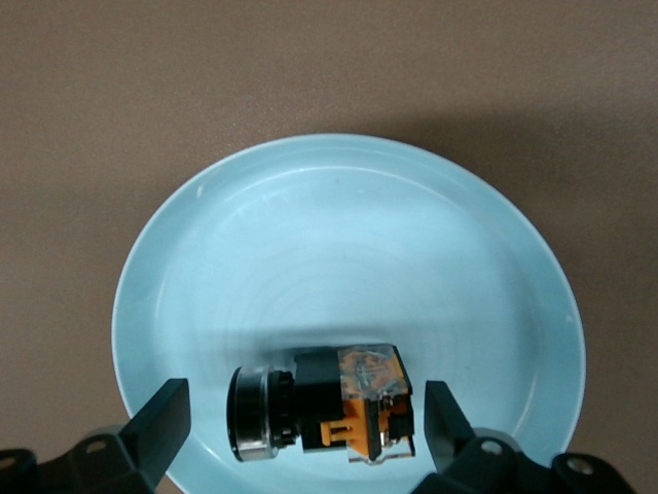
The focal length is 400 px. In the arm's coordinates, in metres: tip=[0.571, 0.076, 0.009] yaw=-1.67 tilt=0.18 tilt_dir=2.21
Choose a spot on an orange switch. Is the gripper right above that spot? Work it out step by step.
Orange switch: pixel (339, 403)
Spot straight below the gripper: (307, 402)
Gap right in the image ≈ 0.016 m
Gap up in the image ≈ 0.014 m
Image right, in the arm's axes = (cos(yaw), sin(yaw)) = (cos(-1.67), sin(-1.67)) = (-0.099, -0.995)
Image up, in the arm's axes = (-sin(yaw), cos(yaw)) = (0.995, -0.099)
Move = gap right × image right + gap up × image up = 0.016 × (-0.099, -0.995) + 0.014 × (0.995, -0.099) = (0.012, -0.017) m
New position = tip + move = (0.571, 0.076) + (0.012, -0.017) = (0.583, 0.059) m
Length of the move = √(0.012² + (-0.017)²) = 0.021 m
Lined up (within 0.02 m)? 0.021 ≥ 0.02, so no
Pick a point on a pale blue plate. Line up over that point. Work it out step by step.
Pale blue plate: pixel (339, 236)
Spot straight below the gripper: (307, 402)
Gap right in the image ≈ 0.013 m
Gap up in the image ≈ 0.068 m
Image right, in the arm's axes = (cos(yaw), sin(yaw)) = (cos(-1.67), sin(-1.67)) = (-0.099, -0.995)
Image up, in the arm's axes = (-sin(yaw), cos(yaw)) = (0.995, -0.099)
Move = gap right × image right + gap up × image up = 0.013 × (-0.099, -0.995) + 0.068 × (0.995, -0.099) = (0.066, -0.020) m
New position = tip + move = (0.571, 0.076) + (0.066, -0.020) = (0.637, 0.056) m
Length of the move = √(0.066² + (-0.020)²) = 0.069 m
Lined up to begin with (within 0.02 m)? 0.069 ≥ 0.02, so no
